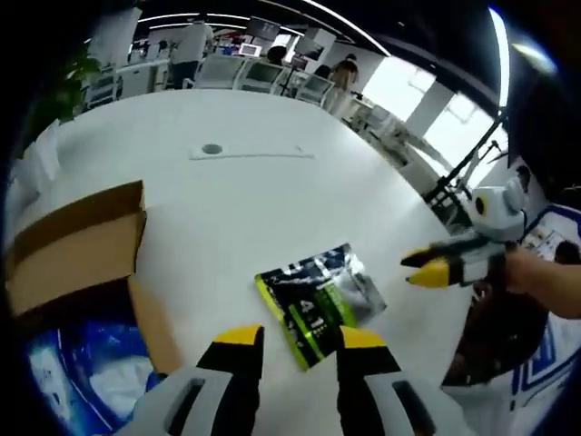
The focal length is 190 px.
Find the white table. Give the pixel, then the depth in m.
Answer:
[272, 182], 0.327 m

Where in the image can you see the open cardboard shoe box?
(77, 245)

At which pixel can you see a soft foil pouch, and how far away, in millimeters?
[317,295], 224 millimeters

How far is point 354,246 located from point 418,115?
16.734 ft

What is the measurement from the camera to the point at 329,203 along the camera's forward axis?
35.3cm

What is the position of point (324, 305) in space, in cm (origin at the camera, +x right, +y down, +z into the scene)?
(3.0, 8.5, 21.9)

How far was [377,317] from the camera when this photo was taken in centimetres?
24.3

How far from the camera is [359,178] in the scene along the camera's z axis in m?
0.48

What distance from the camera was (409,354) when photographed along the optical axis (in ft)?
0.72

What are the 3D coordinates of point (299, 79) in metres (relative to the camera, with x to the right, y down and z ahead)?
(-0.012, -2.738, 2.570)

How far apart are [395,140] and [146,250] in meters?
4.94

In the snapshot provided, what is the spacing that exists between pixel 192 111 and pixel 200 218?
41.4cm

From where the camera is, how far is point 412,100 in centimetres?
327.2

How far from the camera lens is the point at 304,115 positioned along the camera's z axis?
0.67m

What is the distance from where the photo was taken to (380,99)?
12.410 feet

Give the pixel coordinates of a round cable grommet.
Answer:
[211, 149]

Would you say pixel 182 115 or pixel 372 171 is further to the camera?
pixel 372 171

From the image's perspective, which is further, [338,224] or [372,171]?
[372,171]

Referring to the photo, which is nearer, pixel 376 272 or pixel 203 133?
pixel 376 272

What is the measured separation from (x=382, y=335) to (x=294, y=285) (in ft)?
0.49

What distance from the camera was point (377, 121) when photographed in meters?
3.73
